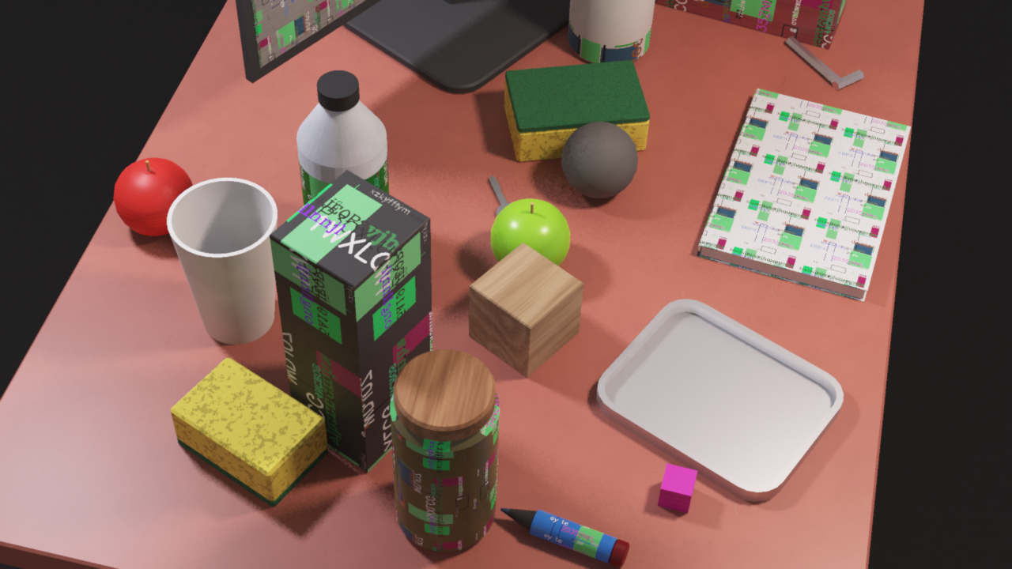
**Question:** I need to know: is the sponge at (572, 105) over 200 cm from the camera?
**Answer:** nope

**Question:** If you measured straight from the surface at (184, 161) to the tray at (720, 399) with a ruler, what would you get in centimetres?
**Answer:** 49 cm

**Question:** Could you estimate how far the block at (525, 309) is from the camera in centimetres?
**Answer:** 112 cm

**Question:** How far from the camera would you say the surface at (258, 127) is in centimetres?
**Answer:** 132 cm

